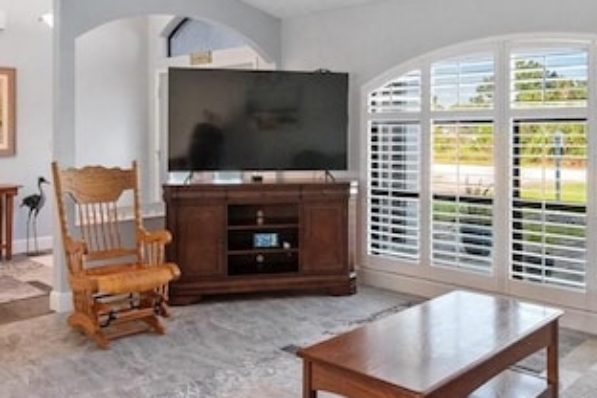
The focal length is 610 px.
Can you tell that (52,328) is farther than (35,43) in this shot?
No

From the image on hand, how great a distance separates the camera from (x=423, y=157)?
15.8ft

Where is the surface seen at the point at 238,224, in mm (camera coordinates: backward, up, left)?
(-5128, -192, 458)

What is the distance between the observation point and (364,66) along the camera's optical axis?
524 cm

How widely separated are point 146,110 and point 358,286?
3.99 meters

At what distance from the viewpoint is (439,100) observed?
4675 millimetres

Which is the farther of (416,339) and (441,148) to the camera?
(441,148)

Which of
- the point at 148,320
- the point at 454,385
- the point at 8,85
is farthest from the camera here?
the point at 8,85

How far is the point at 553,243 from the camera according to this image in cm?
403

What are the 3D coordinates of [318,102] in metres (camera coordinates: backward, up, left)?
(-5.13, 0.82, -0.18)

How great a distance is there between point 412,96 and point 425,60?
0.33 m

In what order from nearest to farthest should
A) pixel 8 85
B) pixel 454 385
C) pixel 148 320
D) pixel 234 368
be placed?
pixel 454 385 < pixel 234 368 < pixel 148 320 < pixel 8 85

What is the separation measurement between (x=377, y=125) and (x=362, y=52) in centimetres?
67

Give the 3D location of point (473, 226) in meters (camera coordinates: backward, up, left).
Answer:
(-4.51, -0.21, -1.33)

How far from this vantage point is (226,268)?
5.05 meters

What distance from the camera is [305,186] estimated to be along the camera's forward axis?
5.03m

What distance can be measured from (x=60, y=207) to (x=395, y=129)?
2549 mm

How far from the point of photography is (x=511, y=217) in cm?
425

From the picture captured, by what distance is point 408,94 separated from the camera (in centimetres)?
493

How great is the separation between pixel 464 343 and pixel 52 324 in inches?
123

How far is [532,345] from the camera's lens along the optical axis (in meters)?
2.76

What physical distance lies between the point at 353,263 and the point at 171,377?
1.98 m

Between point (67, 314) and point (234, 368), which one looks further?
point (67, 314)
